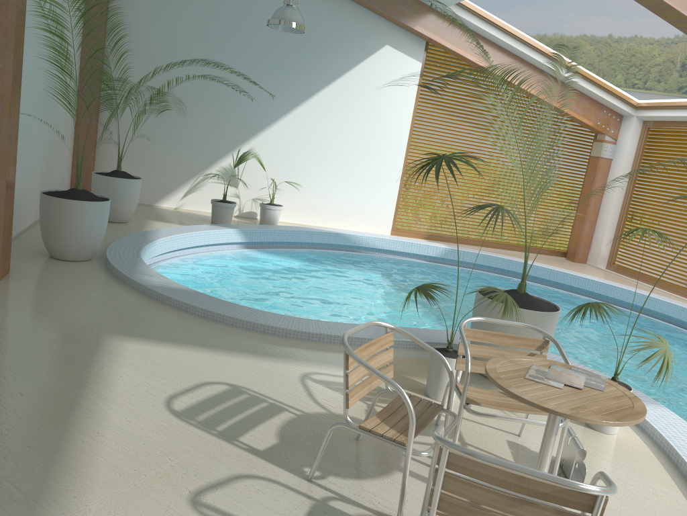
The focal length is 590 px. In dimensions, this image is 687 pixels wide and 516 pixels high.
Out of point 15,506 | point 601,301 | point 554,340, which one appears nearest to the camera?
point 15,506

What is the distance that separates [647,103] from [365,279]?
6.75 meters

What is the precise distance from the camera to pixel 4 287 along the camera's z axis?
4.91m

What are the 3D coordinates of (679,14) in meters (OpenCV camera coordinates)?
(3.47, -2.51, 6.15)

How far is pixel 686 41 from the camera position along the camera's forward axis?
15.5 meters

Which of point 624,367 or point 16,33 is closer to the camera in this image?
point 16,33

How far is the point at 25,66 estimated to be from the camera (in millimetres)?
6230

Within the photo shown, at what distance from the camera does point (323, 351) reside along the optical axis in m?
4.69

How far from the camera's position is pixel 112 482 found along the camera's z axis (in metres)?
2.62

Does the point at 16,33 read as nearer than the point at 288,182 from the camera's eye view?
Yes

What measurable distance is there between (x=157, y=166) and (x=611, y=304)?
316 inches

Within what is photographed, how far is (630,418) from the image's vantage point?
7.99ft

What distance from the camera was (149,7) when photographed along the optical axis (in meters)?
9.61

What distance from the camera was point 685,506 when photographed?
3.27 metres

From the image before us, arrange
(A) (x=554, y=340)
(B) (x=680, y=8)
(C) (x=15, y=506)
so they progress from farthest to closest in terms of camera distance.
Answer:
1. (B) (x=680, y=8)
2. (A) (x=554, y=340)
3. (C) (x=15, y=506)

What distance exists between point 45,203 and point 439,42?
24.4 feet

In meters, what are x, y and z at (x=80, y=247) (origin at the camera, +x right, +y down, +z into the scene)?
(-2.62, -0.10, 5.95)

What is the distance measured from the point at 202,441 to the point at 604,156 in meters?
11.1

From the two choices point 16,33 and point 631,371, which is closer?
point 16,33

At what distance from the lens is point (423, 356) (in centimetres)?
497

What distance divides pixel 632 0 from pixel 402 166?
31.7 feet

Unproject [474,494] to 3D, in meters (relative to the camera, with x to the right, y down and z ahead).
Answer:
(0.44, 0.80, 2.01)

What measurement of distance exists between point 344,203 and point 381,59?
269cm
